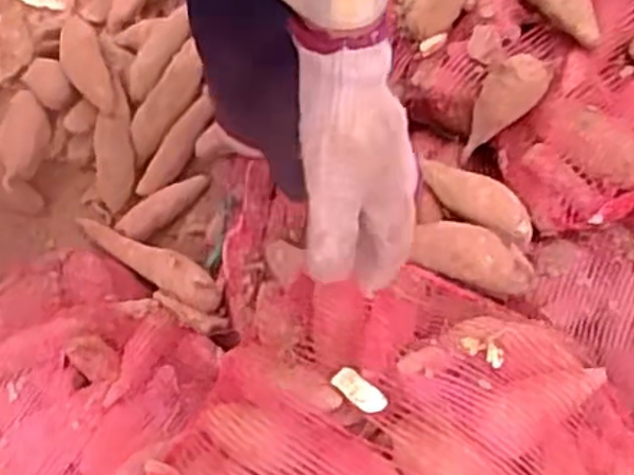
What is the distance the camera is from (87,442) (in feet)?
2.588

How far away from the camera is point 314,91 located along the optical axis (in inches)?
20.21

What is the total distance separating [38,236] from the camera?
104.4 cm

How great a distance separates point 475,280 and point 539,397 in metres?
0.135

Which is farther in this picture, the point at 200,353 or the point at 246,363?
the point at 200,353

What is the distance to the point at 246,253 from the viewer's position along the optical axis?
0.916 metres

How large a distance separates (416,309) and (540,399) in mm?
131

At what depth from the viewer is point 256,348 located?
0.787 meters

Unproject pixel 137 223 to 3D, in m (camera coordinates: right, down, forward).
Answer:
(-0.211, -0.016, 1.019)

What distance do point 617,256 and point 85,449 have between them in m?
0.533

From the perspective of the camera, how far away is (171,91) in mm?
1033

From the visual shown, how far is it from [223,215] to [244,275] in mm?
85

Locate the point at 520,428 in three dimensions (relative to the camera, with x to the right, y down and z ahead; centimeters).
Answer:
(15.9, 15.0, 66.7)

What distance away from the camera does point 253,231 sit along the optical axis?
0.917 meters

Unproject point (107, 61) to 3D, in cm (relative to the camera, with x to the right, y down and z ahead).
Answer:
(-25.5, -21.3, 106.3)

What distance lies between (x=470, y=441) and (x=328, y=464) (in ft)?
0.367

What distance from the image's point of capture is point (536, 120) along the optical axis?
83.7 cm

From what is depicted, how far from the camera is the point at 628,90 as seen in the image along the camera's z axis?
2.726 feet

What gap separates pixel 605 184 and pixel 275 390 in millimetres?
355
